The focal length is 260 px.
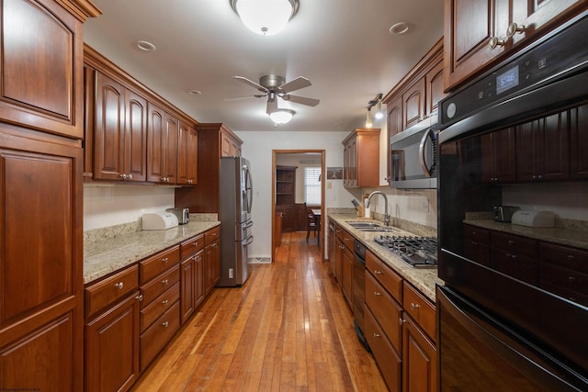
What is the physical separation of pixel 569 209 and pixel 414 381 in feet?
3.79

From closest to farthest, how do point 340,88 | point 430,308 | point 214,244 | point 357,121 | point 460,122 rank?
point 460,122, point 430,308, point 340,88, point 214,244, point 357,121

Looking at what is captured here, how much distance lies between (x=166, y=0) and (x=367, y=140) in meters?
2.86

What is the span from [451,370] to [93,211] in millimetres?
2640

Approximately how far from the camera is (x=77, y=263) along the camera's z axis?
1.23 meters

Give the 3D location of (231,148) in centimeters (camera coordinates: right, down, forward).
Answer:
(-98, -75, 415)

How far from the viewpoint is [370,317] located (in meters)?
1.99

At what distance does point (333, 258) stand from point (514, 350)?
3257mm

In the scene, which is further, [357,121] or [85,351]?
[357,121]

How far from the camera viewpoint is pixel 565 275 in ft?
1.72

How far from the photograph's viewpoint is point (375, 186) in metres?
3.70

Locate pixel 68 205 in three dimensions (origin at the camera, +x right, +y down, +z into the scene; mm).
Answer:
(-1012, 41, 1185)

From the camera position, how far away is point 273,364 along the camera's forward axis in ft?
6.60

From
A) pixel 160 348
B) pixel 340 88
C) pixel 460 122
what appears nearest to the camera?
pixel 460 122

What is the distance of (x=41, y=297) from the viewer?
3.48 feet

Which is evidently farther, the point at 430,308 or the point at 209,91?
the point at 209,91

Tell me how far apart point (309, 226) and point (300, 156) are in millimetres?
2424

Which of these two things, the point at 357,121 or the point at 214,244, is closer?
the point at 214,244

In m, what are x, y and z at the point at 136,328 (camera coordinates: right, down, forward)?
(-1.03, 0.86, 1.73)

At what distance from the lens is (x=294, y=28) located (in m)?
1.78

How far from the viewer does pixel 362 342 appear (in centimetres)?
226

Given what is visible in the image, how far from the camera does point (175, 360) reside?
206cm

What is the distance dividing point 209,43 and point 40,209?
1540 mm
